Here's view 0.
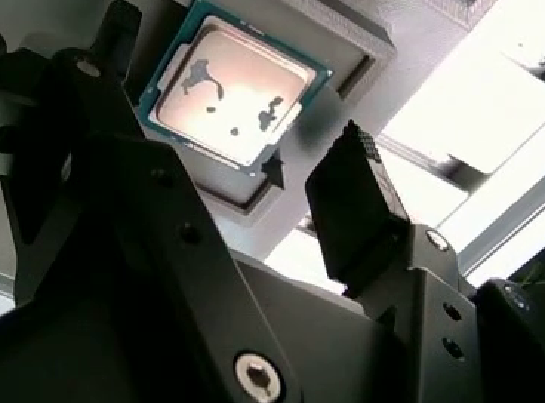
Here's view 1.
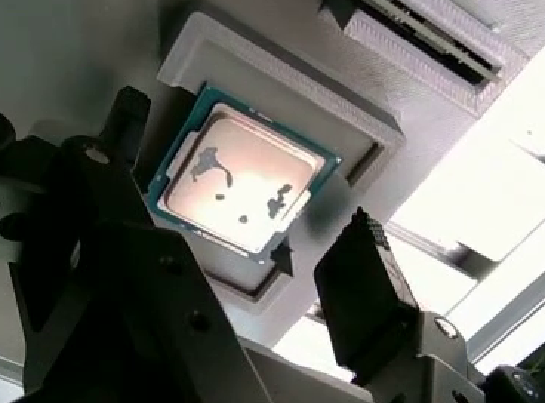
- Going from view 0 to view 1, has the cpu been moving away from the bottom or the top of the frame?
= the top
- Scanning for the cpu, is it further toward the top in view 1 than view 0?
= no
